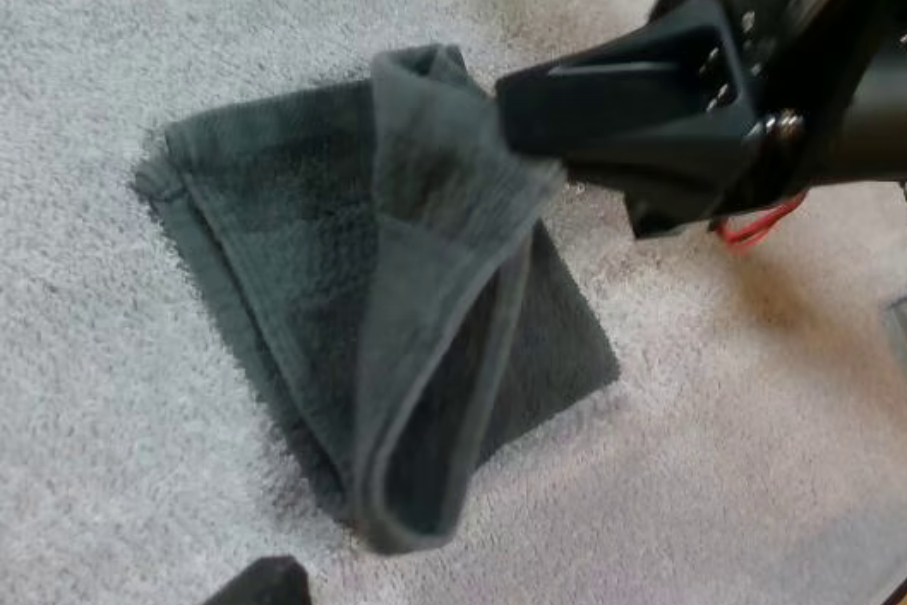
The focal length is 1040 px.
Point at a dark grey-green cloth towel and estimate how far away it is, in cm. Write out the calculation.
Location: (355, 228)
Endpoints: (297, 92), (504, 442)
Size in the image = sqrt((504 - 297)**2 + (442 - 92)**2) = 407 px
True size ~ 14.1 cm
Distance from the camera = focal length * true size / size in the image = 1040 * 14.1 / 407 = 36.0 cm
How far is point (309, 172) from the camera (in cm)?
35.5
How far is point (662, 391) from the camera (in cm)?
44.0
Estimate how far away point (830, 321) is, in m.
0.54
